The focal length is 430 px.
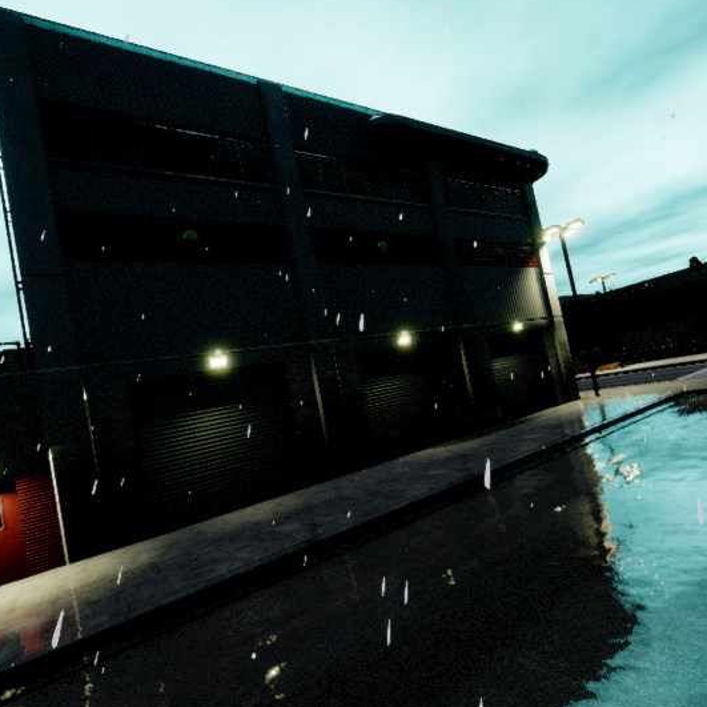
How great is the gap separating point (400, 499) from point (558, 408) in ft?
50.6

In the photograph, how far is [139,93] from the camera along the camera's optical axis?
1386 centimetres

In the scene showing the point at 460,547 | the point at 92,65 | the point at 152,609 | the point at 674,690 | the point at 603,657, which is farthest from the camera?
the point at 92,65

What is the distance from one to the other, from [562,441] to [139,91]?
17559 mm

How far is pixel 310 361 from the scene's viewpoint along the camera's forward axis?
1534 centimetres

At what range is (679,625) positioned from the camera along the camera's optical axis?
440 cm

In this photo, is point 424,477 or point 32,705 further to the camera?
point 424,477

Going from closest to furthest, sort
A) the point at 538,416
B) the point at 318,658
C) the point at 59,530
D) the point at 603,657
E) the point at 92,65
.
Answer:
the point at 603,657 → the point at 318,658 → the point at 59,530 → the point at 92,65 → the point at 538,416

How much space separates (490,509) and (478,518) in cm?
59

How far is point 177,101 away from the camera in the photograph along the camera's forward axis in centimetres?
1455

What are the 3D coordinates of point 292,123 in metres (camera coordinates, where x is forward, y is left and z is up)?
(17.06, 2.40, 8.90)

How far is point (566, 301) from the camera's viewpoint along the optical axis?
6264 cm

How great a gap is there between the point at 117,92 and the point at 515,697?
17.2m

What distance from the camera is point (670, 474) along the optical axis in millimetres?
9261

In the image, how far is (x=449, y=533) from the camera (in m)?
8.25

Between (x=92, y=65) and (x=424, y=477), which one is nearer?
(x=424, y=477)

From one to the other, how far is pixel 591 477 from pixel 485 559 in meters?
4.91

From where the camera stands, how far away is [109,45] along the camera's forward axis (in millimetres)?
13642

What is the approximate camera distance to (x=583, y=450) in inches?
512

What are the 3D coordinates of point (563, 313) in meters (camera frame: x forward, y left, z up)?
(62.16, -30.21, 5.48)

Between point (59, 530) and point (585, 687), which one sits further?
point (59, 530)

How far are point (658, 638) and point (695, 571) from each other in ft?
5.38

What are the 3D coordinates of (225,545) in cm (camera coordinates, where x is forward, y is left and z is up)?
(936, 289, -436)
